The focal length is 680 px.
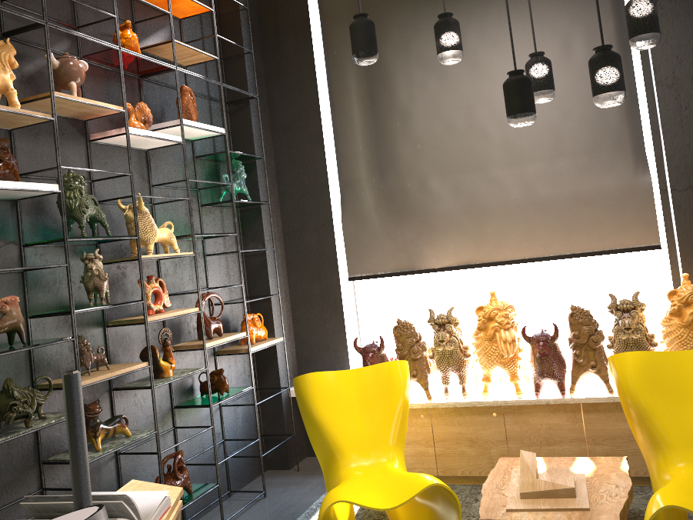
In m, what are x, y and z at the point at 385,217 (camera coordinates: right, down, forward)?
(0.29, -0.32, 5.01)

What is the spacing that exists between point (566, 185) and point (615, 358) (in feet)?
5.19

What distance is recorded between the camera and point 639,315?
3834 mm

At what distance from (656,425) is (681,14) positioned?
2.48 metres

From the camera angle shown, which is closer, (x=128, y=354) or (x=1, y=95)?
(x=1, y=95)

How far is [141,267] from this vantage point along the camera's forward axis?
3605 mm

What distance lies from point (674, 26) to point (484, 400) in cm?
256

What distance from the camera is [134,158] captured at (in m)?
4.05

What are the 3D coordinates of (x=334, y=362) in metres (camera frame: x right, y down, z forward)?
(-0.09, 0.77, 5.21)

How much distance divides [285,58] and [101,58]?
70.3 inches

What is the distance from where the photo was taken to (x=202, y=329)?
4.07 metres

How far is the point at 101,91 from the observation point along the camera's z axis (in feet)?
12.6

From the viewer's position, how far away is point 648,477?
3.89m

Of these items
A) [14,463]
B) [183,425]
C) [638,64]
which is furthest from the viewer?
[638,64]

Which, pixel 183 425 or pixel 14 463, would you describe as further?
pixel 183 425

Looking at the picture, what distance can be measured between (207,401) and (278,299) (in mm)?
1146

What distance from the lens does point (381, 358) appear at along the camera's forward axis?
4.38 metres

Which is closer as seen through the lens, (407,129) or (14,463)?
(14,463)

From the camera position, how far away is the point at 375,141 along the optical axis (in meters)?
4.99

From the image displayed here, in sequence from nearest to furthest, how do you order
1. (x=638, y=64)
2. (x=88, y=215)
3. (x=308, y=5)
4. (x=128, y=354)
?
(x=88, y=215)
(x=128, y=354)
(x=638, y=64)
(x=308, y=5)

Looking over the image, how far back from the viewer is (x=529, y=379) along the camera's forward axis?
173 inches

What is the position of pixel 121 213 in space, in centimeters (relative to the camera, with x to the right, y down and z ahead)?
(-128, -27, 391)

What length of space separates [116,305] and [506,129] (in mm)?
2794
